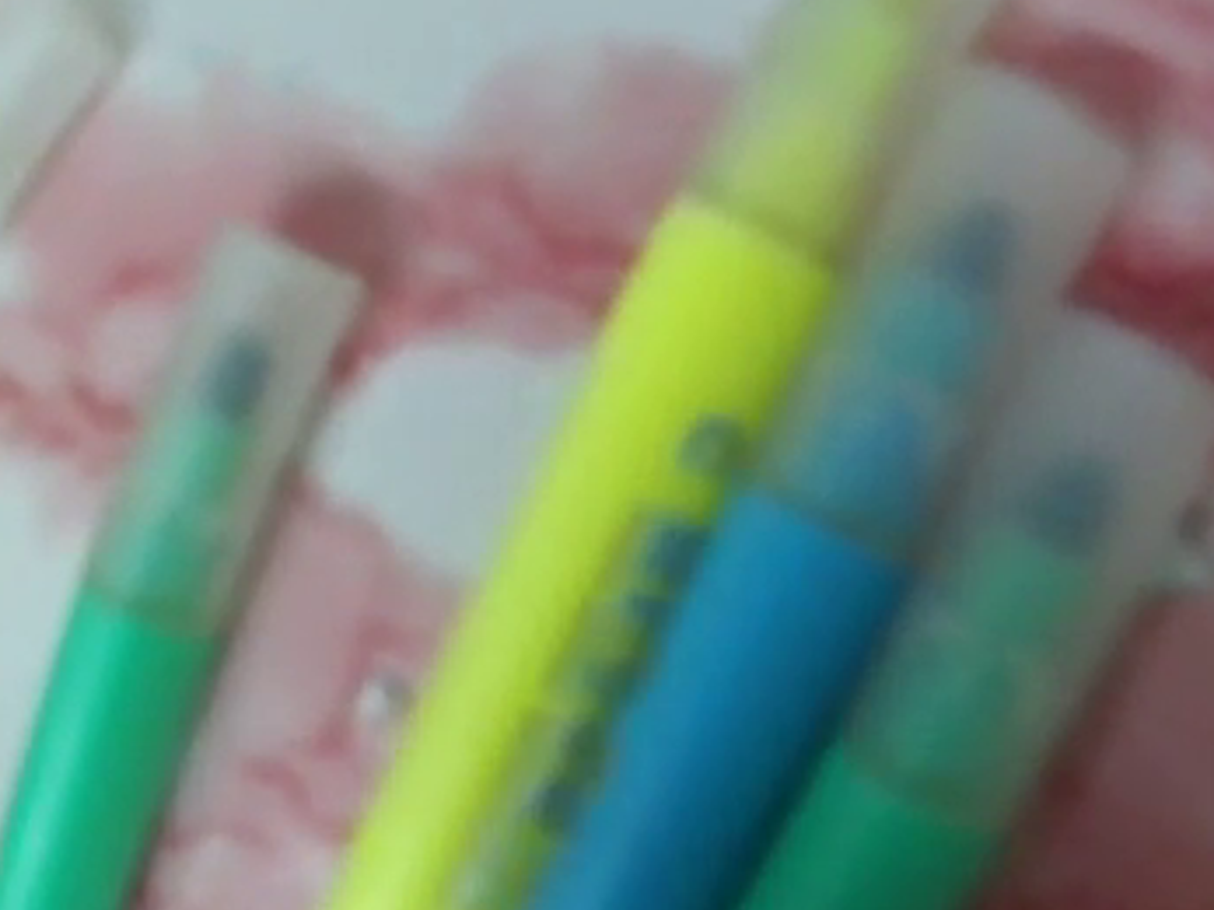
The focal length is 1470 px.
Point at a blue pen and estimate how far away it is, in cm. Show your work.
Position in the image: (788, 603)
Edges: (669, 633), (839, 723)
Span in the image = sqrt((839 - 669)^2 + (723 - 633)^2) = 192 px
Real span ≈ 1.4 cm
Depth = focal length * real span / span in the image = 1470 * 1.4 / 192 = 10.7 cm
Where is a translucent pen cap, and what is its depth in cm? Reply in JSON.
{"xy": [264, 323], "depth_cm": 12.3}
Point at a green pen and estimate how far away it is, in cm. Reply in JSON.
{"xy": [1100, 456], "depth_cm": 10.2}
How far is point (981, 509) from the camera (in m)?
0.10
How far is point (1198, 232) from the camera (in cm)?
10.7
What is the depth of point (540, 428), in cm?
12.3
